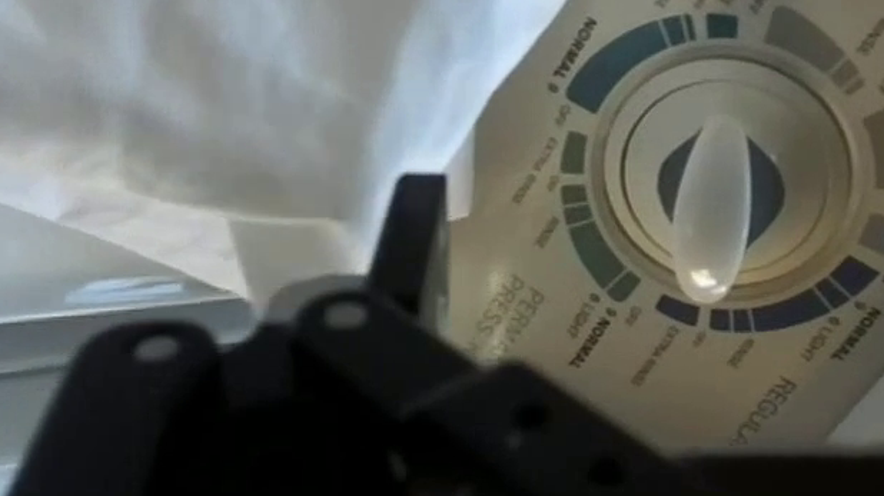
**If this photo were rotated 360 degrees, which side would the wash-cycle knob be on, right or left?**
Right

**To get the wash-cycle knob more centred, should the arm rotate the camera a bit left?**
No

